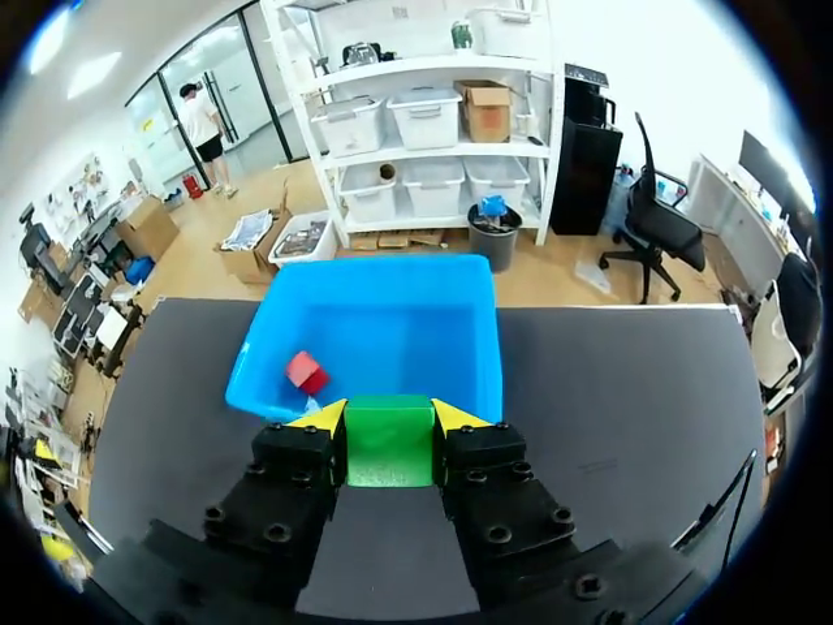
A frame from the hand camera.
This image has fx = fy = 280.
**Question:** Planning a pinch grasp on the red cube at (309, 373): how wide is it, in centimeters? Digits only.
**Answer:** 4.0

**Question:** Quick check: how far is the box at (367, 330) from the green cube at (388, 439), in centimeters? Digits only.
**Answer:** 21.0

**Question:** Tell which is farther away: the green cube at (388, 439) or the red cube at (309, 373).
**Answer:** red cube

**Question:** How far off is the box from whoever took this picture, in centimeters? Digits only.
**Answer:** 29.9

